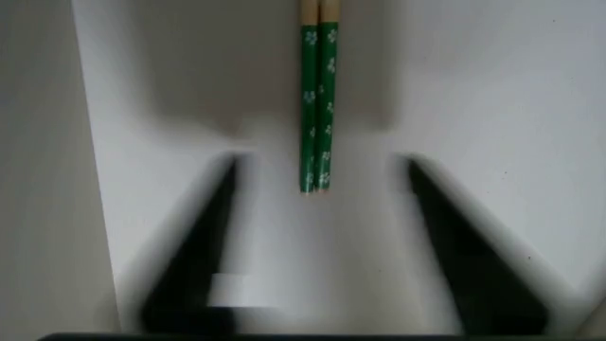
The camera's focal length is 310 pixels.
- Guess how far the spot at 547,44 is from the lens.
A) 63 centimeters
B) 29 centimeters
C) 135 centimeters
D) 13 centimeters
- D
